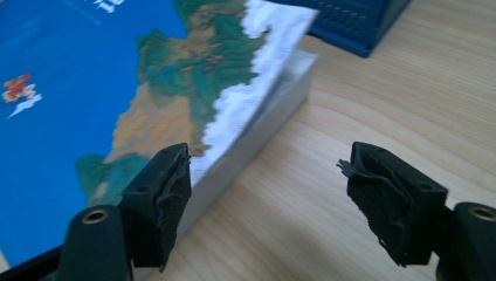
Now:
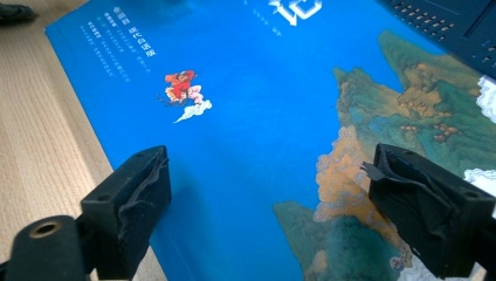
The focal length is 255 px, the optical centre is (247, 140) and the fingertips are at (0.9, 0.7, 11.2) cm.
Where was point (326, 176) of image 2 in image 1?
[122, 128]
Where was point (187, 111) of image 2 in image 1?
[19, 107]
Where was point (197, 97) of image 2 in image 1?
[29, 94]
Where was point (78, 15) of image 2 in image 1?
out of view
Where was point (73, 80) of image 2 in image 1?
out of view
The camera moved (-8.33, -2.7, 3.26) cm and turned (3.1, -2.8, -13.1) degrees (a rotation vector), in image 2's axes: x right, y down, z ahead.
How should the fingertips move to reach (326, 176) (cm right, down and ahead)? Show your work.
Match in image 1: (122, 128)
Lens distortion: small
Corrected for the turn = (122, 128) rotated by (-3.1, 2.8, 13.1) degrees = (142, 116)
Disparity in x = 142 - 326 = -184 px
Pixels from centre = 142 - 247 = -105 px
Depth = (focal length × move right - pixels from centre × move ahead) / disparity = (255 × (-8.33) - (-105) × 3.26) / (-184) = (-2124.15 - (-342.3)) / (-184) = -1781.85 / (-184) = 9.7 cm
Right of the camera = (x - centre x) × depth / focal length = (326 - 247) × 9.7 / 255 = 3.0 cm
Down from the camera = (y - centre y) × depth / focal length = (176 - 140) × 9.7 / 255 = 1.4 cm
Offset = (right, down, depth) - fingertips = (3.0, 1.4, 9.7) - (0.9, 0.7, 11.2) = (2.1, 0.7, -1.5) cm
Between the fingers? maybe
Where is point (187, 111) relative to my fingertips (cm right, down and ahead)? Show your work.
Match in image 1: (19, 107)
Lens distortion: small
Corrected for the turn = (19, 107) rotated by (-3.1, 2.8, 13.1) degrees = (54, 75)
Disparity in x = 54 - 187 = -133 px
Pixels from centre = 54 - 247 = -193 px
Depth = (focal length × move right - pixels from centre × move ahead) / disparity = (255 × (-8.33) - (-193) × 3.26) / (-133) = (-2124.15 - (-629.18)) / (-133) = -1494.97 / (-133) = 11.2 cm
Right of the camera = (x - centre x) × depth / focal length = (187 - 247) × 11.2 / 255 = -2.6 cm
Down from the camera = (y - centre y) × depth / focal length = (111 - 140) × 11.2 / 255 = -1.3 cm
Offset = (right, down, depth) - fingertips = (-2.6, -1.3, 11.2) - (0.9, 0.7, 11.2) = (-3.5, -2.0, 0.0) cm
Between the fingers? maybe
